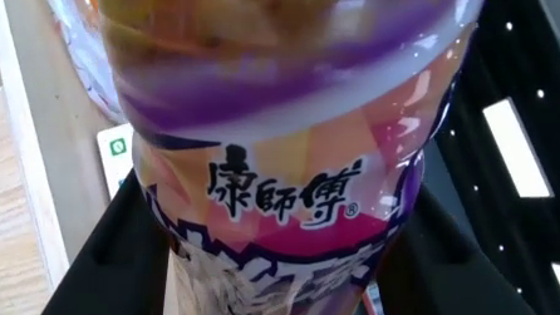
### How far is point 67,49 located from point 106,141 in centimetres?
11.9 cm.

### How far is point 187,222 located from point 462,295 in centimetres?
5.3 cm.

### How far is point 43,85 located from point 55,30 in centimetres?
10.0 cm.

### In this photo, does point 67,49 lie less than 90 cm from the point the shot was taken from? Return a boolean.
True

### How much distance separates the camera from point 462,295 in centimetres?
8.0 cm.

